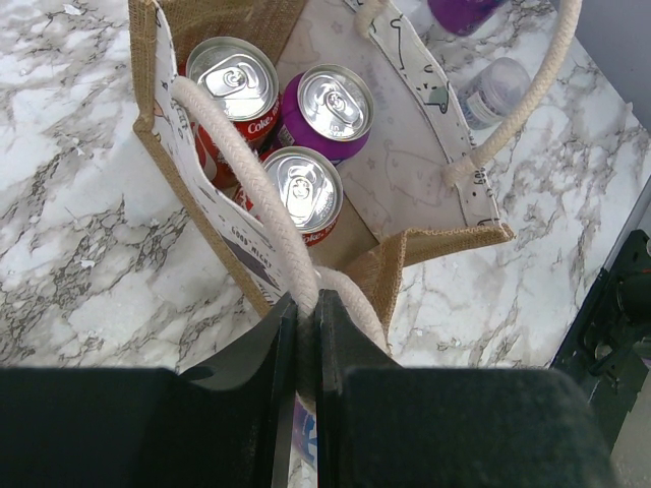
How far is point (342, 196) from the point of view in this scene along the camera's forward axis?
0.246 m

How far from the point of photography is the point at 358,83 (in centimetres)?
26.5

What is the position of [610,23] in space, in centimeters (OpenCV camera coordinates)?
(39.1, -31.3, 54.8)

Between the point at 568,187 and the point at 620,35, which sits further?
the point at 620,35

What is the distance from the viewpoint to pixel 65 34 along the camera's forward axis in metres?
0.311

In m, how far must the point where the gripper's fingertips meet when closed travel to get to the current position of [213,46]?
0.172

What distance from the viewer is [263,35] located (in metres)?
0.277

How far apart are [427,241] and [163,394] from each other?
8.43 inches

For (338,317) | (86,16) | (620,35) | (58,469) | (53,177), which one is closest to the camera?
(58,469)

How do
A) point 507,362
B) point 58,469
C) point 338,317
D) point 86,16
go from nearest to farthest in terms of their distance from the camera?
point 58,469
point 338,317
point 86,16
point 507,362

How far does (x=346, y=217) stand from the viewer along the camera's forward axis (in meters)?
0.373

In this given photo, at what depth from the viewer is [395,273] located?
212 millimetres

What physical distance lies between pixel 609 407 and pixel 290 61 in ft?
1.670

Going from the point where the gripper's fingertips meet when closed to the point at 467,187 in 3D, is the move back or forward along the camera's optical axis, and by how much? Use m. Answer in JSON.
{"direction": "forward", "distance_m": 0.103}

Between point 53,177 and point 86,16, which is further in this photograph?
point 86,16

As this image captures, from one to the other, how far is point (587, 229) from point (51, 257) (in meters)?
0.570

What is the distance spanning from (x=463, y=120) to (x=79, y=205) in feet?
0.908

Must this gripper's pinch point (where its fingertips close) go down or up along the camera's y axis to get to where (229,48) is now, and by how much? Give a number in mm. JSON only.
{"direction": "up", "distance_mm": 138}

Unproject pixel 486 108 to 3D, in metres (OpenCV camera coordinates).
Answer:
(0.168, -0.150, 0.422)

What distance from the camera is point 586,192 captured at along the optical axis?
0.510 m

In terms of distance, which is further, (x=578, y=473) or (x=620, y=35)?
(x=620, y=35)

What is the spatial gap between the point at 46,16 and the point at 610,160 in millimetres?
651

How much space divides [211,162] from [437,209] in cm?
16.0

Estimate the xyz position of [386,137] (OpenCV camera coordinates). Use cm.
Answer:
(4.3, -8.5, 30.3)

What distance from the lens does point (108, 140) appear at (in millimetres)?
310

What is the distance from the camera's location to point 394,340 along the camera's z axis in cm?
37.4

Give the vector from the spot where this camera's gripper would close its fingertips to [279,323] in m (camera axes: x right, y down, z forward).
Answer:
(-0.006, 0.001, -0.043)
